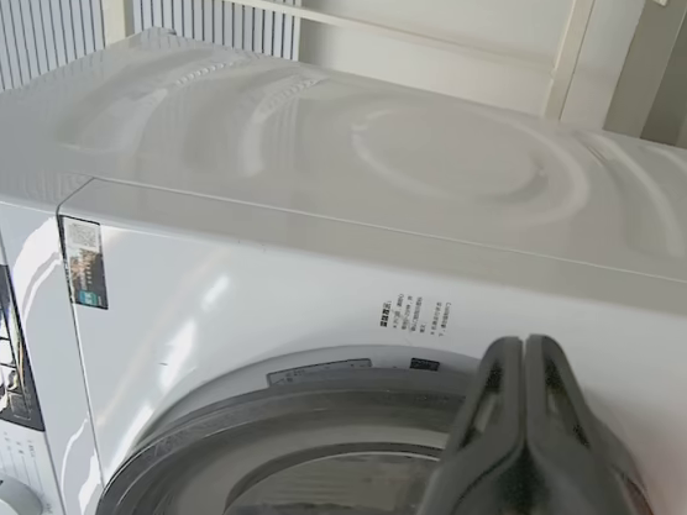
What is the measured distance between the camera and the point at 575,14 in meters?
1.101

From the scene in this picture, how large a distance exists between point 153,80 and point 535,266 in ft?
1.458

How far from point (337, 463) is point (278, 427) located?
9.9 cm

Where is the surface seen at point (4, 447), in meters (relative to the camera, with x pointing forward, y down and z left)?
(0.598, 0.162, 0.281)

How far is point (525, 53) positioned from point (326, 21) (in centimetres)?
41.1

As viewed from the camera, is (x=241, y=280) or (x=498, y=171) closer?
(x=241, y=280)

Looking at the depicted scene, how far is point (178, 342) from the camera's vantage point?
494 millimetres

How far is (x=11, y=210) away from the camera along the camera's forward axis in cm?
46.1

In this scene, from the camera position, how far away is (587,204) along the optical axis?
21.59 inches

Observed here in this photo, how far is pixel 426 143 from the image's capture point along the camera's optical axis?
62.8 centimetres

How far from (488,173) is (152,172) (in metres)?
0.292

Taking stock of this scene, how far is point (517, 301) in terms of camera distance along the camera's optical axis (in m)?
0.422

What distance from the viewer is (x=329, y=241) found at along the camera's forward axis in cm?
44.7

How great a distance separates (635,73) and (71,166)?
1.049 metres

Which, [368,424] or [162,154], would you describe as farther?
[162,154]

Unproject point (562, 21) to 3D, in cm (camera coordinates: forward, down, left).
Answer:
(116.8, -48.7, -44.0)

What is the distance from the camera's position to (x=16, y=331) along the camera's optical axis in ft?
1.707

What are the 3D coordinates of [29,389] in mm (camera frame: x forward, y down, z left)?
(550, 104, 241)

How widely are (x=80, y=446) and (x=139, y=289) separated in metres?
0.181

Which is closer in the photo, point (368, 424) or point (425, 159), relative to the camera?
point (368, 424)

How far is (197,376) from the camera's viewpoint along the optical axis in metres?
0.508

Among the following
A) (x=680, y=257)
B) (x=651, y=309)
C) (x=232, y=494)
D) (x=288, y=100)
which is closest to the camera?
(x=651, y=309)

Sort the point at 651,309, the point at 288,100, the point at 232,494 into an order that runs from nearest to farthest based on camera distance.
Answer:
1. the point at 651,309
2. the point at 232,494
3. the point at 288,100
